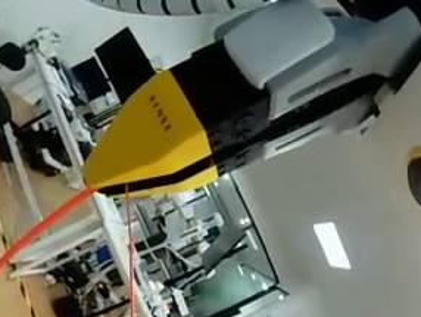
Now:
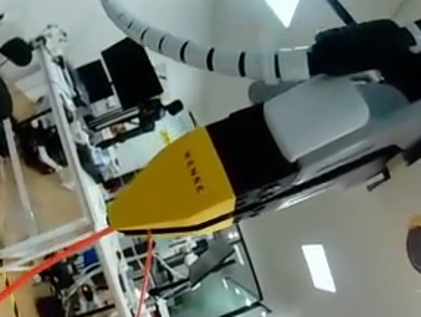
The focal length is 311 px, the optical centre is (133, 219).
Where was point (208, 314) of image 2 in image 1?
[225, 302]
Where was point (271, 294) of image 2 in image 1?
[287, 276]
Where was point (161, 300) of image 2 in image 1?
[176, 290]
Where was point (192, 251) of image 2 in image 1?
[204, 239]
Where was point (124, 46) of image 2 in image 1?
[117, 40]
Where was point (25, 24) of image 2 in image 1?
[16, 29]
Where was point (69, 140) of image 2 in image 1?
[71, 139]
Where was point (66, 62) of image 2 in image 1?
[61, 63]
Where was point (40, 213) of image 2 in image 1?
[49, 214]
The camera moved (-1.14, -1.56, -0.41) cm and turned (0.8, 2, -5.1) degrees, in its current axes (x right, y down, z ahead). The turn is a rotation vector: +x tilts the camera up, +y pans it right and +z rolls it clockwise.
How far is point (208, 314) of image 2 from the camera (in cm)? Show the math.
In image 1: (225, 302)
Lens distortion: too large to triangulate
Depth ≈ 564.8 cm
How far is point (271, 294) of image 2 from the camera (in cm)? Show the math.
In image 1: (287, 276)
Lens distortion: too large to triangulate
Depth ≈ 519.3 cm
